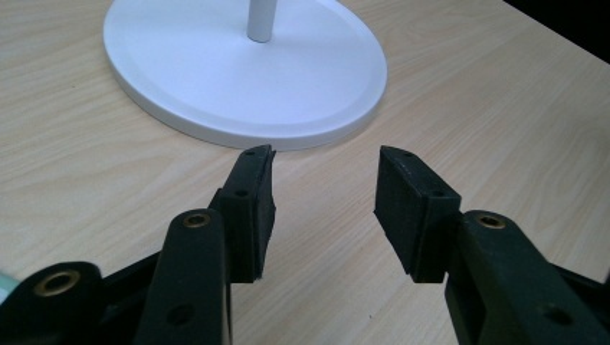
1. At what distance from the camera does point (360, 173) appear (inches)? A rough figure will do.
about 8 in
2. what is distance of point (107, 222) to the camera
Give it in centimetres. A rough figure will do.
about 15 cm
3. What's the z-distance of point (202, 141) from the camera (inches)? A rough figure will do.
about 7 in
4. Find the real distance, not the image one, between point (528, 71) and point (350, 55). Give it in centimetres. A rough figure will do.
about 22 cm
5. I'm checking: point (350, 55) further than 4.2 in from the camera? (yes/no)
yes
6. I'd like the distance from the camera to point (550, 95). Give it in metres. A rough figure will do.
about 0.32 m
